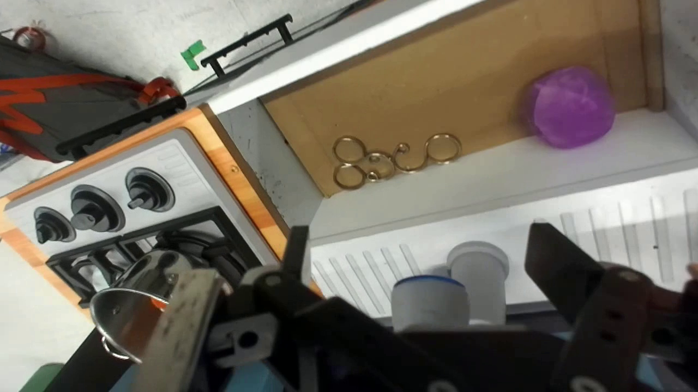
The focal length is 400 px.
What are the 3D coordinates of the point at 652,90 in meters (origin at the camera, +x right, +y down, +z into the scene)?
(0.233, -0.083, 0.309)

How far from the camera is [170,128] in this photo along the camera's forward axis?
0.351m

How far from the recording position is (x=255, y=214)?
38.5 centimetres

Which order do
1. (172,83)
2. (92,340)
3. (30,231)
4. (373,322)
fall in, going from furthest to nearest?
(172,83) → (92,340) → (30,231) → (373,322)

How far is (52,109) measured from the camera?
0.948 m

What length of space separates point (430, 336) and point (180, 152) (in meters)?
0.308

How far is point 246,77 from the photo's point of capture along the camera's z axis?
37.0cm

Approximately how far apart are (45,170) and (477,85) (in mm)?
1404

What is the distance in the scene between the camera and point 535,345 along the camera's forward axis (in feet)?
0.302

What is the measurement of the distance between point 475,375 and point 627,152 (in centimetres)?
29.0

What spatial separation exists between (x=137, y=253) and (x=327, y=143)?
0.774 feet

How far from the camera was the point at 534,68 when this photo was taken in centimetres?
34.2

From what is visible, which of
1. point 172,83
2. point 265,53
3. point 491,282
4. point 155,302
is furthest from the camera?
point 172,83

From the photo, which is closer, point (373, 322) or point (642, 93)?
point (373, 322)

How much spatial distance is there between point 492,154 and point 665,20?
0.528 feet

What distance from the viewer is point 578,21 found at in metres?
0.313

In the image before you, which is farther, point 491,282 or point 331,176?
point 331,176

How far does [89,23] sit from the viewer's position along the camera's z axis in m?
0.968

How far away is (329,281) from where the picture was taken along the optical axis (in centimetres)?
41.4

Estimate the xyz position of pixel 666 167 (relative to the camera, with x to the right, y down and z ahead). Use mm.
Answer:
(210, -19, 265)

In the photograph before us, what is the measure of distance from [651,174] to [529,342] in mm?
241

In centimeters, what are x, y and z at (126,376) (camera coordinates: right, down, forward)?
(-28.3, 22.7, 50.6)

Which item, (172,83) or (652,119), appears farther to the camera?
(172,83)
